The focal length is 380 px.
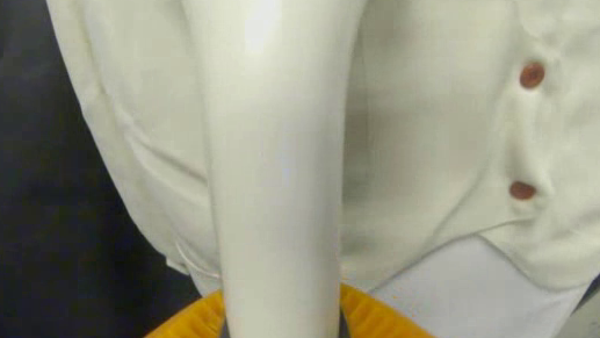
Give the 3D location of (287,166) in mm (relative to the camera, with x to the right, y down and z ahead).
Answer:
(-3, -1, 94)

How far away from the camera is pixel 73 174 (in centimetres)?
30.8

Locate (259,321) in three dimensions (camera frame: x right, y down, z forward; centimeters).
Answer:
(-1.1, 4.9, 9.9)

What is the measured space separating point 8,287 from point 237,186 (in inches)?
13.54

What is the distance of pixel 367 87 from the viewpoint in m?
0.16

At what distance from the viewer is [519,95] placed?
0.558 ft

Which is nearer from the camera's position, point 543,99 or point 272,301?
point 272,301

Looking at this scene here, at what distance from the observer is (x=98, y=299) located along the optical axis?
1.087ft

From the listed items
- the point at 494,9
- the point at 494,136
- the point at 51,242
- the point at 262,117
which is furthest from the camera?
the point at 51,242

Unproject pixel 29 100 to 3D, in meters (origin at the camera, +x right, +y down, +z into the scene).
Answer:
(-0.243, -0.065, 0.274)

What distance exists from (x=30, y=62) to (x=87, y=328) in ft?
1.01

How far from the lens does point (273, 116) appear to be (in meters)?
0.09

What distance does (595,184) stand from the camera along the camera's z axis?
190mm

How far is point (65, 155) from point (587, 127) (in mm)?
405

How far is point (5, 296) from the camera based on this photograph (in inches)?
10.56

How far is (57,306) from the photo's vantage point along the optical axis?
30.4 centimetres

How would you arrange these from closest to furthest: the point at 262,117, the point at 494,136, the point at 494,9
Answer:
1. the point at 262,117
2. the point at 494,9
3. the point at 494,136

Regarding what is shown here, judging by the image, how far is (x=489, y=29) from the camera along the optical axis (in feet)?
0.48

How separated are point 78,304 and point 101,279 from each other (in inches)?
1.72

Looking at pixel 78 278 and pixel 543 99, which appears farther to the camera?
pixel 78 278

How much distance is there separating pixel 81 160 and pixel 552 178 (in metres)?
0.37

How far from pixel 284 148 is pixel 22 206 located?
1.040 ft

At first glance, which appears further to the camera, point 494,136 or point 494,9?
point 494,136
